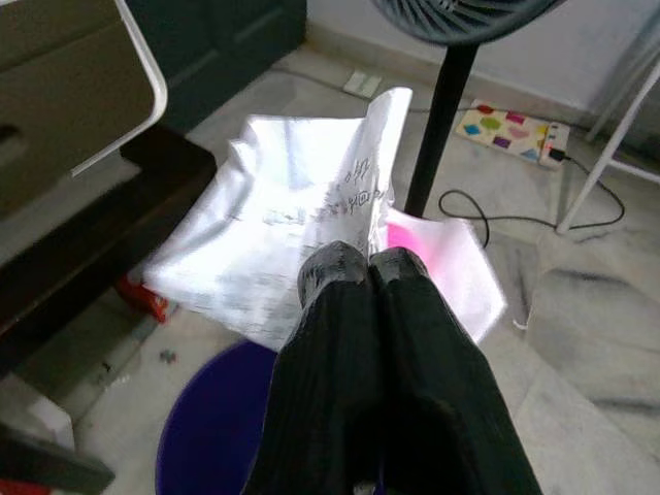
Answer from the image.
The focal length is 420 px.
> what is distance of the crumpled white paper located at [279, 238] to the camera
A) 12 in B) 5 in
B
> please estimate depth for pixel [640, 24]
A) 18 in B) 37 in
B
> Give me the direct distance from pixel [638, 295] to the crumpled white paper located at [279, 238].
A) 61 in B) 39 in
B
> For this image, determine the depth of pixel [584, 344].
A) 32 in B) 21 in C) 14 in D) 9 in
A
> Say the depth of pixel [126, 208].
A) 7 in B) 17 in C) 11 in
B
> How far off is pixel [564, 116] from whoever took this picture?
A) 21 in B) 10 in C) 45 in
C
